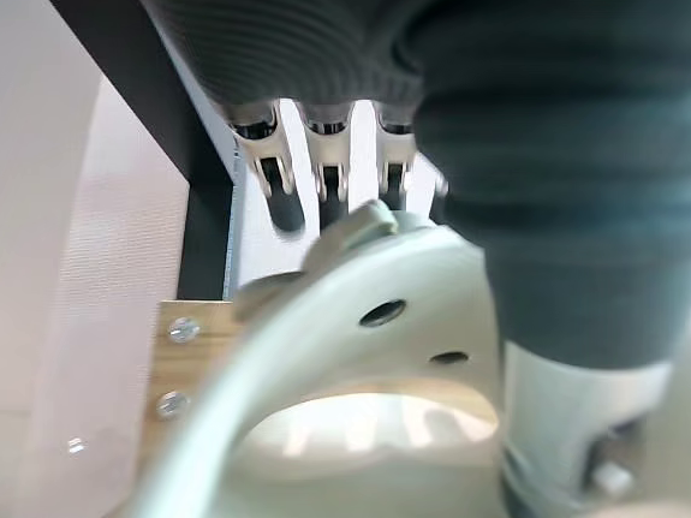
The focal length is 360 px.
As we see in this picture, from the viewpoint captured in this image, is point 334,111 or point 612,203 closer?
point 612,203

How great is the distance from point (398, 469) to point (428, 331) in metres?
0.06

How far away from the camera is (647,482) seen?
99mm

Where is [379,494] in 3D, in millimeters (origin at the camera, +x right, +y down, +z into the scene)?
(12, 83, 123)

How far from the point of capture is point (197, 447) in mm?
79

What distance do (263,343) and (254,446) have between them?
2.26 inches

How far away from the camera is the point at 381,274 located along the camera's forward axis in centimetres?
10.0

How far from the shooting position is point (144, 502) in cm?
6.9

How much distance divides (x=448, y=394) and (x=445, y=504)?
0.171ft

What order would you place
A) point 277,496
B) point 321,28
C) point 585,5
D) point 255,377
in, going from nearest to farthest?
point 585,5, point 321,28, point 255,377, point 277,496

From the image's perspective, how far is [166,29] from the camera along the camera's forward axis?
0.236 feet

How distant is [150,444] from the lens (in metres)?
0.14

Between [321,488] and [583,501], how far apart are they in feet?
0.26

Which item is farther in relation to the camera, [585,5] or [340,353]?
[340,353]

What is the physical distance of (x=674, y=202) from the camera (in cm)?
4.9

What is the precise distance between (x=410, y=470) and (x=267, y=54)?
14.4cm

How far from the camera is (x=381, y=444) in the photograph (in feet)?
0.49

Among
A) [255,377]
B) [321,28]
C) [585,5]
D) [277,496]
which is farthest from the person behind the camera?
[277,496]

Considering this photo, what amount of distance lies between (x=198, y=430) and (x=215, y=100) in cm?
7.9

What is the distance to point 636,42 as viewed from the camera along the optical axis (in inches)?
1.67

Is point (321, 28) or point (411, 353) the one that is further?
point (411, 353)

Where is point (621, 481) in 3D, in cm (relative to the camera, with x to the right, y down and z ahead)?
(5.8, 4.7, 7.3)

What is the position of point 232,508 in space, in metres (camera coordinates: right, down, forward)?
(-0.034, 0.075, 0.105)
